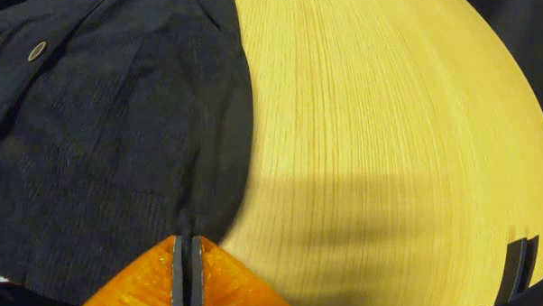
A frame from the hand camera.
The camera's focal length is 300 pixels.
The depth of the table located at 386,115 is 20.2 centimeters.
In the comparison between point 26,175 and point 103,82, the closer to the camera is point 26,175.
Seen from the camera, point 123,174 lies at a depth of 13.4 centimeters.
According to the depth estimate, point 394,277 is 14.3 centimeters from the camera.
